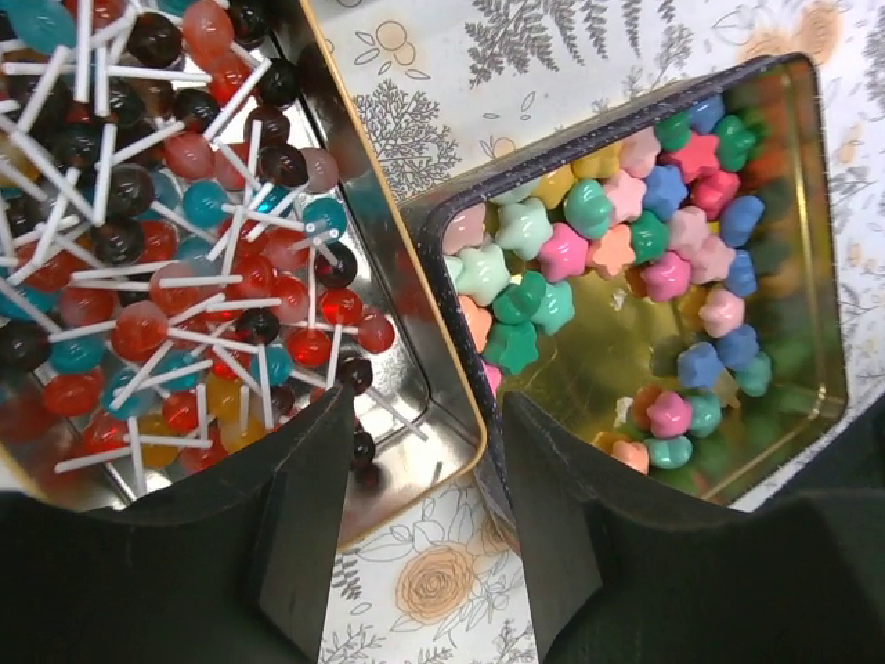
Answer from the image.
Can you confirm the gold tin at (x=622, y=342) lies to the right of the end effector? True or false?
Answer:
True
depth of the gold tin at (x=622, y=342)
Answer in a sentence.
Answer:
The gold tin at (x=622, y=342) sits about 259 mm away.
